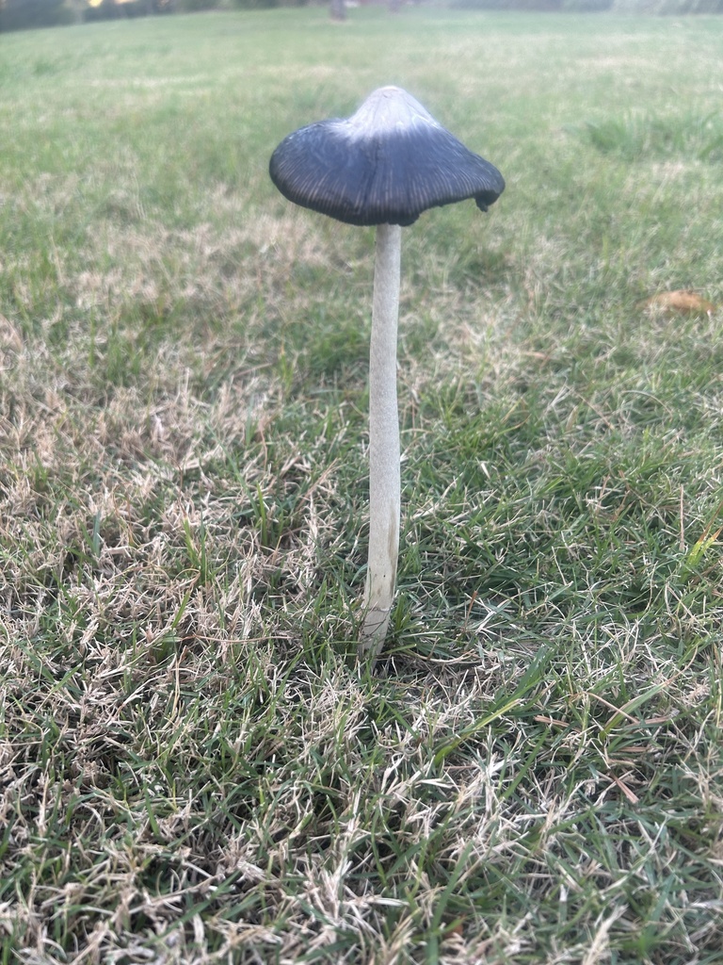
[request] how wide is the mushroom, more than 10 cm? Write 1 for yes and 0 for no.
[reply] 0
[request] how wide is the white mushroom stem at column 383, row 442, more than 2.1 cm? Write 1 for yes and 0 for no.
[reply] 0
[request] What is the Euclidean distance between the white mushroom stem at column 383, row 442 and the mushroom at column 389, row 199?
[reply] 9.8 cm.
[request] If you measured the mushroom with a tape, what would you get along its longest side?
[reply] 19.8 cm.
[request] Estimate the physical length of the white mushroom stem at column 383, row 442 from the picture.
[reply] 17.6 cm.
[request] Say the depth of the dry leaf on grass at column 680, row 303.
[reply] 57.5 cm.
